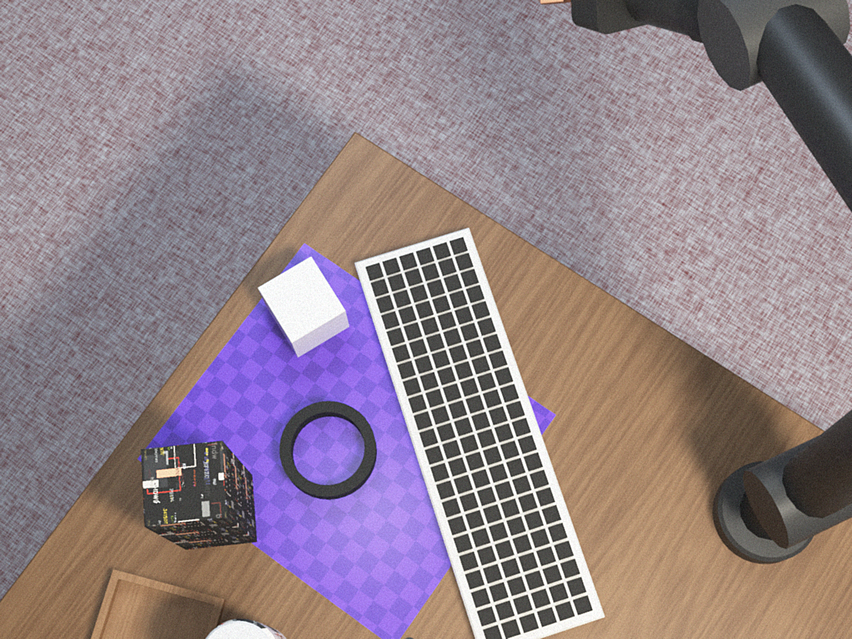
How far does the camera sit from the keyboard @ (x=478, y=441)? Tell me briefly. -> Maybe 137 cm.
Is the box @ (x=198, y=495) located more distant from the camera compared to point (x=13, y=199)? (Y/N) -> N
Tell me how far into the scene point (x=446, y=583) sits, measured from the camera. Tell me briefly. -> I'd say 135 cm.
